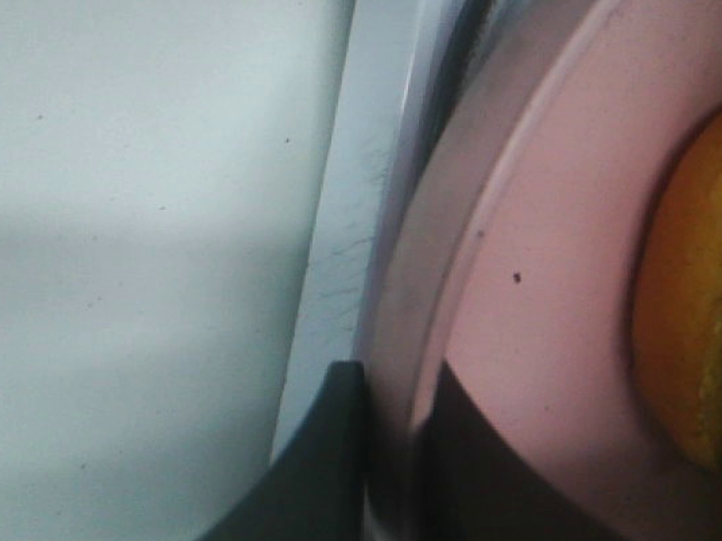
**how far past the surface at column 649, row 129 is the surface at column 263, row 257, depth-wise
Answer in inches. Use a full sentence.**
The depth of the surface at column 263, row 257 exceeds that of the surface at column 649, row 129 by 2.7 inches.

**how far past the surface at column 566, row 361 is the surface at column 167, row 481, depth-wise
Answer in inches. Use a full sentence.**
The depth of the surface at column 167, row 481 exceeds that of the surface at column 566, row 361 by 2.1 inches.

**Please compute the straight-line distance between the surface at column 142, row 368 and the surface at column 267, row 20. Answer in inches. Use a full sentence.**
The actual distance between the surface at column 142, row 368 and the surface at column 267, row 20 is close to 4.0 inches.

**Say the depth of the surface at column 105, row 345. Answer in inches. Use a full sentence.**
By my estimate, the surface at column 105, row 345 is 6.9 inches from the camera.

